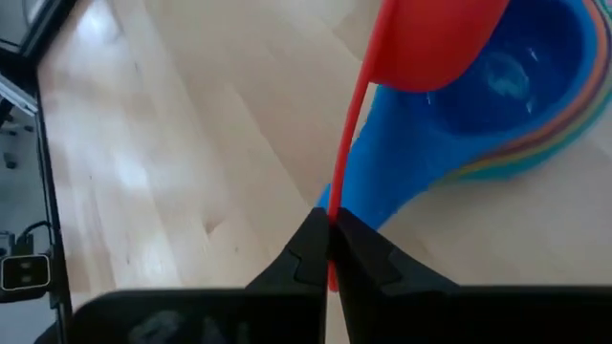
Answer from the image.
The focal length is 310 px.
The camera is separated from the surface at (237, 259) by 9.7 inches.
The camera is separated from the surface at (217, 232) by 10.4 inches.
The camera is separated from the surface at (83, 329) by 1.3 inches.
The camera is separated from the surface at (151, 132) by 13.6 inches.
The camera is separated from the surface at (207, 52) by 12.6 inches.
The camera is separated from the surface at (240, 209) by 10.0 inches.
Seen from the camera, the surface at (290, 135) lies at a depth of 9.6 inches.
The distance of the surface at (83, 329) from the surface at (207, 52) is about 12.9 inches.
